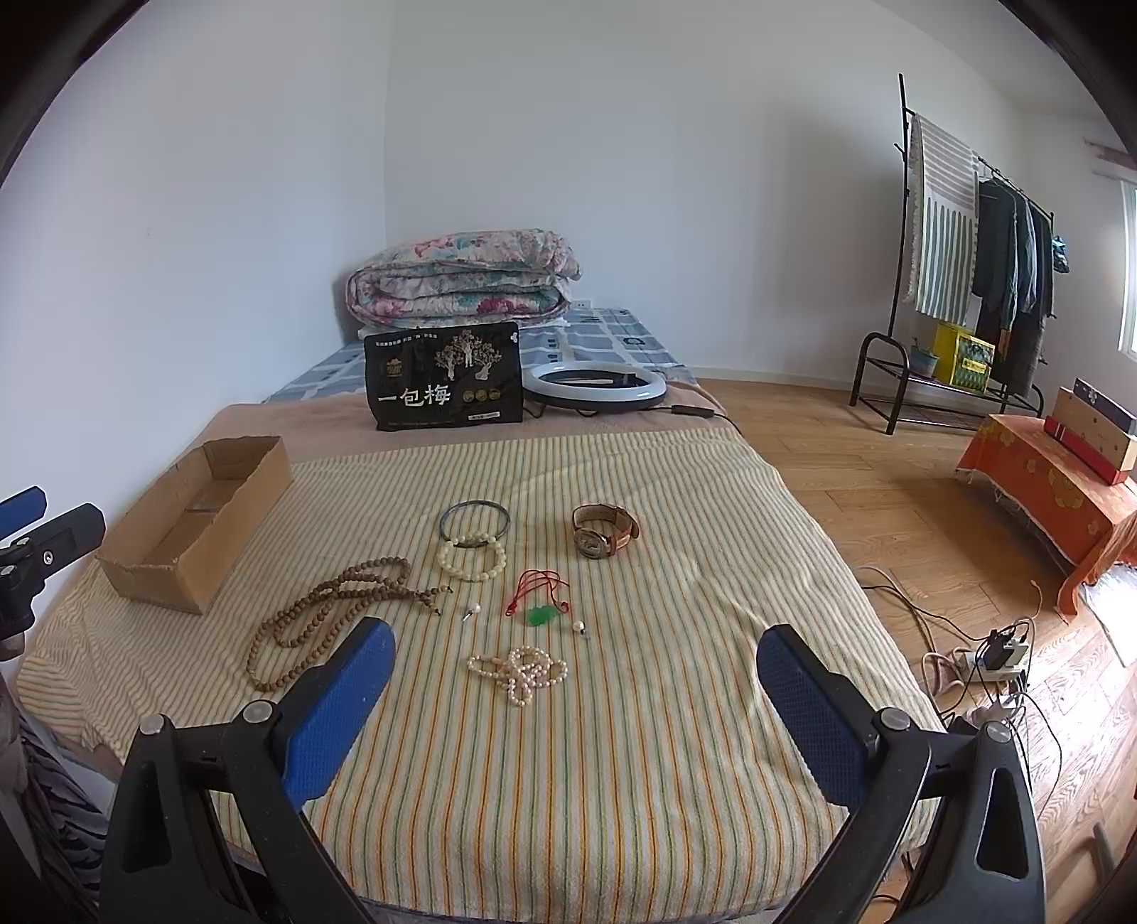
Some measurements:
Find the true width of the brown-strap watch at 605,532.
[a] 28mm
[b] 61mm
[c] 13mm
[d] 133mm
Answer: b
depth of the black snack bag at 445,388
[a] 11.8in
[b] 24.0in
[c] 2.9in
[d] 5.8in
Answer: b
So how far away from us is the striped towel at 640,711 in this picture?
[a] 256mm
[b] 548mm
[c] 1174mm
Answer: a
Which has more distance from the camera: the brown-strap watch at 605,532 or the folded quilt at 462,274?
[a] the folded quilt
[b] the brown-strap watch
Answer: a
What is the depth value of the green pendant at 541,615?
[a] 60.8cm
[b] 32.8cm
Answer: b
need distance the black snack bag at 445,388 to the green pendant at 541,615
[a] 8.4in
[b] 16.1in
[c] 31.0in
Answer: b
